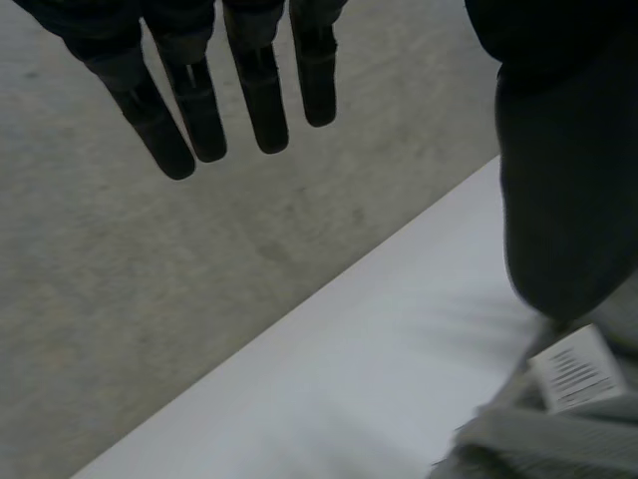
[INFO] sensor-to-spot at (447, 91) distance: 85.8 cm.
[INFO] sensor-to-spot at (123, 338) distance: 55.9 cm.
[INFO] sensor-to-spot at (410, 57) distance: 81.6 cm.
[INFO] sensor-to-spot at (192, 214) distance: 61.0 cm.
